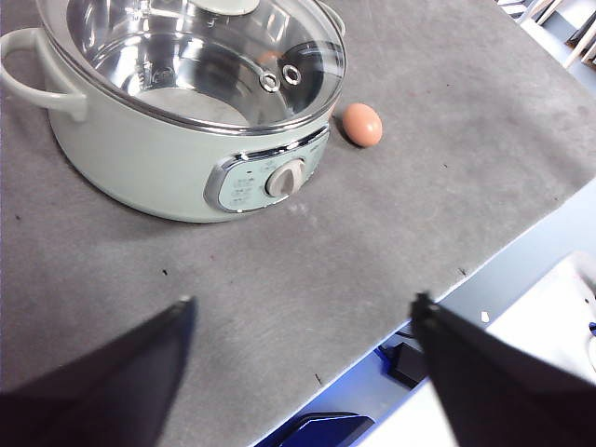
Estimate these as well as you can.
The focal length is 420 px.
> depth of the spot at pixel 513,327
About 45.7cm
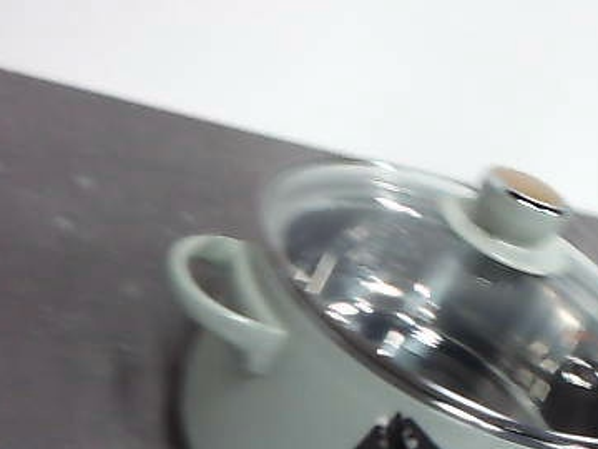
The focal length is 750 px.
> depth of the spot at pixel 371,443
About 11.5cm
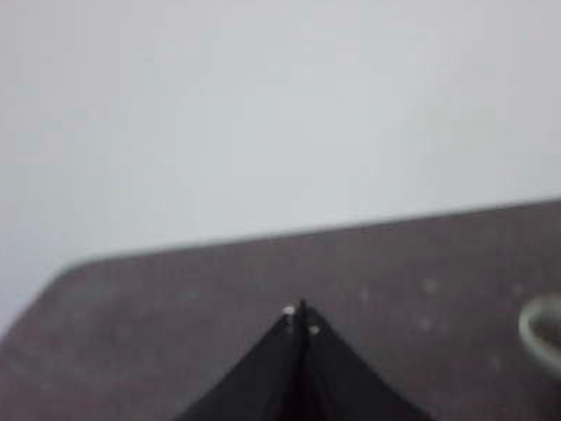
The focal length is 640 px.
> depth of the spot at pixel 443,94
About 76.9cm
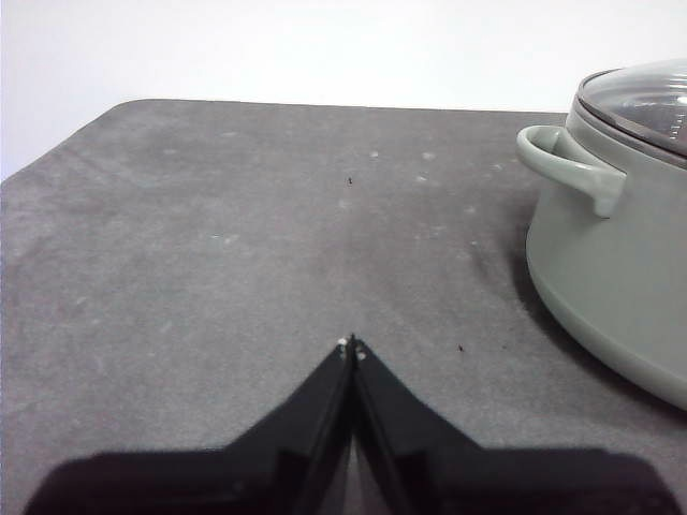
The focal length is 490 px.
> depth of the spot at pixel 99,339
About 30.1cm
